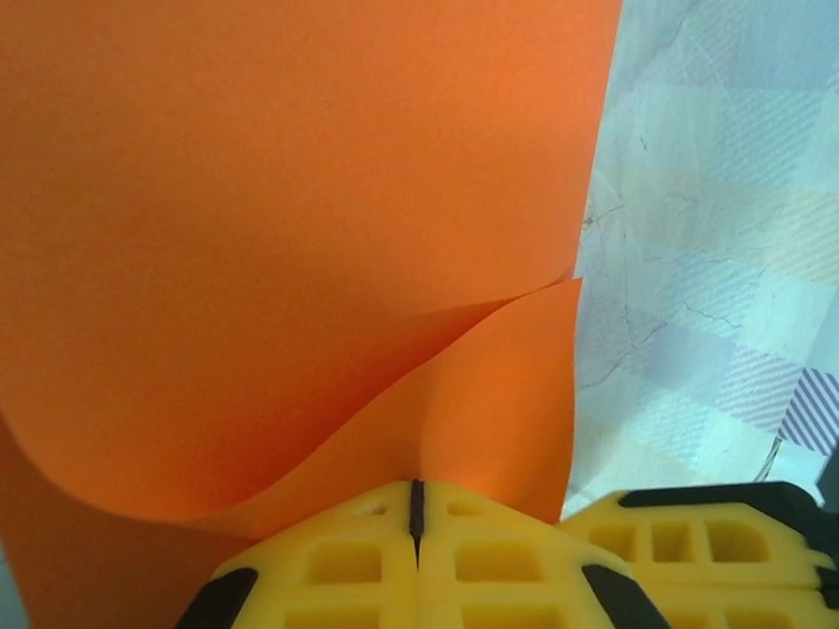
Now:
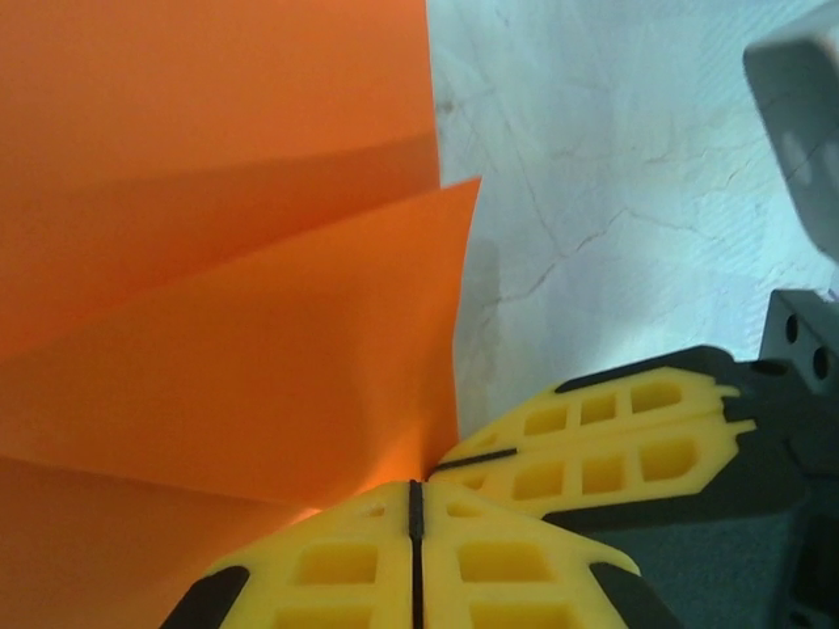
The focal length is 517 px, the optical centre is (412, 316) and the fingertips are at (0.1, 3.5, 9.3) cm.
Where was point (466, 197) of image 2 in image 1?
[571, 296]
